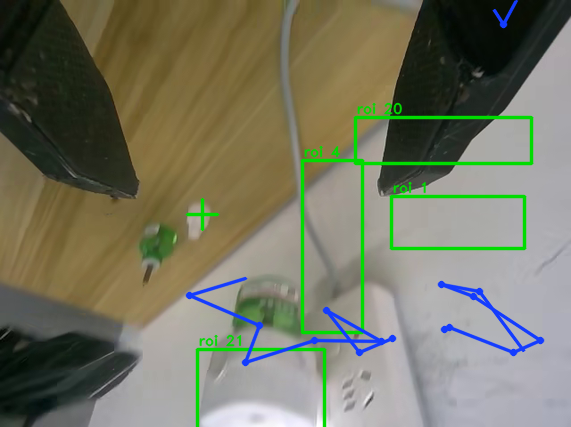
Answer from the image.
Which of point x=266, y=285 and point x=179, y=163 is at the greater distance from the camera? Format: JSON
{"answer": "point x=179, y=163"}

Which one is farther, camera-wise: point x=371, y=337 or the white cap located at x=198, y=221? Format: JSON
{"answer": "white cap located at x=198, y=221"}

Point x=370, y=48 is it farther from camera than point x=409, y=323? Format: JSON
{"answer": true}

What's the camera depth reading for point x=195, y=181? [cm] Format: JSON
{"answer_cm": 39.0}

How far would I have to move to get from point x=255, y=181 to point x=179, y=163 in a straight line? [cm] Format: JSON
{"answer_cm": 8.2}

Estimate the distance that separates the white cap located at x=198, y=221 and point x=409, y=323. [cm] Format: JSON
{"answer_cm": 26.4}

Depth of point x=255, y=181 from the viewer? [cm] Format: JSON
{"answer_cm": 39.2}

